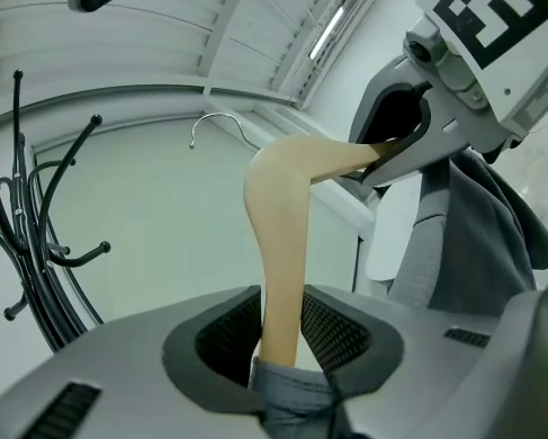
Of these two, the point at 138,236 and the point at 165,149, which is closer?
the point at 138,236

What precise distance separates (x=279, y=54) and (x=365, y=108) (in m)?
3.378

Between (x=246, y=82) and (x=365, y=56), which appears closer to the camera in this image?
(x=246, y=82)

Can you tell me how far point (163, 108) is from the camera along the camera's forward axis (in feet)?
3.936

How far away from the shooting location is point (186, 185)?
0.947 meters

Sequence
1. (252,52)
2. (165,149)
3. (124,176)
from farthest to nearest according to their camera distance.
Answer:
(252,52)
(165,149)
(124,176)

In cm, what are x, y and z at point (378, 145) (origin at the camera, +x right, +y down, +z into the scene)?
(10.5, -7.2, 14.2)

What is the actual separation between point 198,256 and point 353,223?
132.1 cm

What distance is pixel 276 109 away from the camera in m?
2.895

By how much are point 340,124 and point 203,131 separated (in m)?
3.601

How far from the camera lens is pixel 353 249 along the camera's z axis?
4.197 ft

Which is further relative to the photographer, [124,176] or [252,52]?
[252,52]

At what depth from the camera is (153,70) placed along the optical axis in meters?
1.037

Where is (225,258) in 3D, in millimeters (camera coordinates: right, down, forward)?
(-231, 188, 793)

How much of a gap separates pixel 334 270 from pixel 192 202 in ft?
3.148

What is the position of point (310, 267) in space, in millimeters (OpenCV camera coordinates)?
(211, 285, 975)

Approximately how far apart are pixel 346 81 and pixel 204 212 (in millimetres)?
4502

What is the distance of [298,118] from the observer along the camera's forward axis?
284.0 cm

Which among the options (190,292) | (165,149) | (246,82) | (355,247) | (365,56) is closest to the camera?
(190,292)

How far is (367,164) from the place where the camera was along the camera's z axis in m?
0.137

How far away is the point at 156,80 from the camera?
1.018 meters

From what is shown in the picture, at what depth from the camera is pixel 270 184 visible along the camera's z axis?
0.368 ft

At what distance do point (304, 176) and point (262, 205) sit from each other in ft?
0.129
